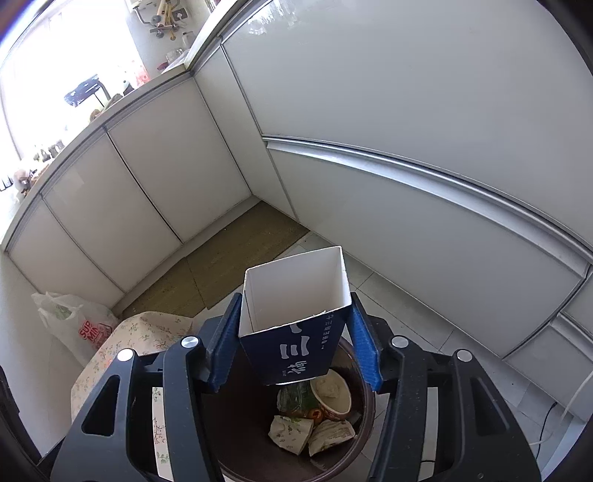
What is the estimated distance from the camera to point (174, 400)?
46 millimetres

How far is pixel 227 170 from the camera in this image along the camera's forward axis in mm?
935

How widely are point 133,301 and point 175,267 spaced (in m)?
0.309

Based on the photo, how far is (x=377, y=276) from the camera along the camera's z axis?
0.629m

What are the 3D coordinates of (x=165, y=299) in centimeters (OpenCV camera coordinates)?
(-56.9, 25.0, 85.8)

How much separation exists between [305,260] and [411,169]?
22.1 cm

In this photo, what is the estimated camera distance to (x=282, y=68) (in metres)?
0.321

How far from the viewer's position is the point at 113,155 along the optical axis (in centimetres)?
61.2

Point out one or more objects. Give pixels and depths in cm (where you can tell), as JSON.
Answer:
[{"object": "plastic bag", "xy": [78, 326]}, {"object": "bin", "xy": [363, 415]}, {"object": "blue carton", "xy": [297, 326], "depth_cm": 10.3}, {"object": "tablecloth", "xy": [145, 334], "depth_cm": 41.6}, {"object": "paper bowl", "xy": [332, 393], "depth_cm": 37.1}, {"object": "bright counter", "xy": [139, 90], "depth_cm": 55.1}]

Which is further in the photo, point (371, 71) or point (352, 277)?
point (352, 277)

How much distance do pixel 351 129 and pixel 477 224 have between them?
227 mm

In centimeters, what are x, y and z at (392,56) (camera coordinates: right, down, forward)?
(10.5, -20.5, 17.2)

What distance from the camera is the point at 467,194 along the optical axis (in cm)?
21.4

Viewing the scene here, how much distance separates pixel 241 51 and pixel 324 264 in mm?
505

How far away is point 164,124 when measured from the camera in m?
0.689

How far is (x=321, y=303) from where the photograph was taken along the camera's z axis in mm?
151

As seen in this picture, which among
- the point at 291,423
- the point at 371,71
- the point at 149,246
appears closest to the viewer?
the point at 371,71

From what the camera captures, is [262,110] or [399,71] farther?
[262,110]
